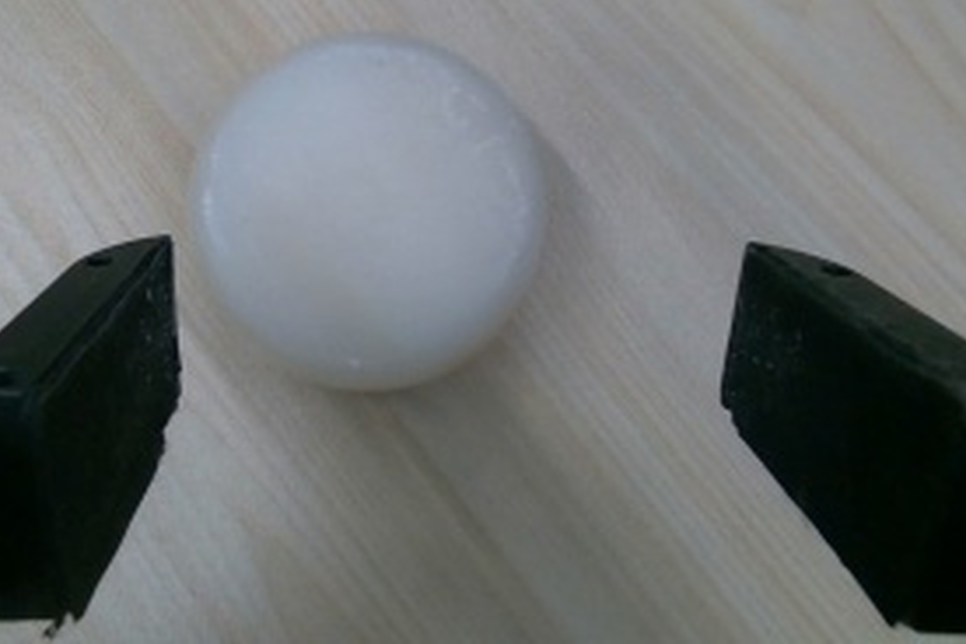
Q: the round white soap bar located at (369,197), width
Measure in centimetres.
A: roughly 6 centimetres
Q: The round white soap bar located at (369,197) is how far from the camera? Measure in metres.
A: The camera is 0.13 metres from the round white soap bar located at (369,197).
